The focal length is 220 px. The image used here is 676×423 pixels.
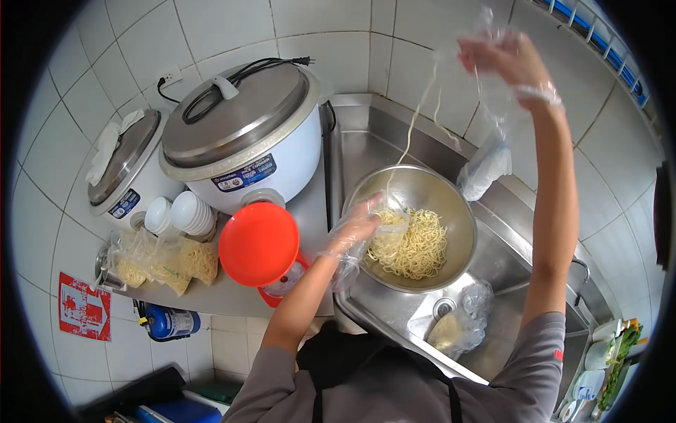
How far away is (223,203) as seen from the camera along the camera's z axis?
1.779ft

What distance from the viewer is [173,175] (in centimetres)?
34.6

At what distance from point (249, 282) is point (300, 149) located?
0.325m

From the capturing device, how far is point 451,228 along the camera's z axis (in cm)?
58.8

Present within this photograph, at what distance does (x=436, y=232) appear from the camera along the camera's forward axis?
0.587m

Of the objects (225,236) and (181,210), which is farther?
(181,210)

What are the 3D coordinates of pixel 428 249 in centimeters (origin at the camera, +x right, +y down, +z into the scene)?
(24.3, 9.2, 56.7)

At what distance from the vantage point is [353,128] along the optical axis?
80.3 centimetres

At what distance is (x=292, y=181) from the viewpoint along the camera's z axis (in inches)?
20.70

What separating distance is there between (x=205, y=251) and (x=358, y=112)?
70.0 centimetres

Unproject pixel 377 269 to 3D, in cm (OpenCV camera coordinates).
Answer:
(9.4, 14.0, 55.8)

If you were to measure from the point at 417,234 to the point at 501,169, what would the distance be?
0.972 feet

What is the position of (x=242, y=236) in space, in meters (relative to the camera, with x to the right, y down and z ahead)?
(-0.177, 0.036, 0.356)

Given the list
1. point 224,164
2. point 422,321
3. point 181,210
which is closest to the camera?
point 224,164

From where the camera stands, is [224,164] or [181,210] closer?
[224,164]

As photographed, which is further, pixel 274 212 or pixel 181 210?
pixel 181 210

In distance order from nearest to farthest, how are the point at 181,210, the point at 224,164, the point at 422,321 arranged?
the point at 224,164 < the point at 181,210 < the point at 422,321

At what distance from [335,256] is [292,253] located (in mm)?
79

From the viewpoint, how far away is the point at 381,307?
0.541 meters

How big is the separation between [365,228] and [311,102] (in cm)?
27.8

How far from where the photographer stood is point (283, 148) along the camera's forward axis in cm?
45.8

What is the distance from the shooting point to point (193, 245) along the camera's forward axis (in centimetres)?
48.1

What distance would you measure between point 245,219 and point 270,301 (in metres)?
0.194
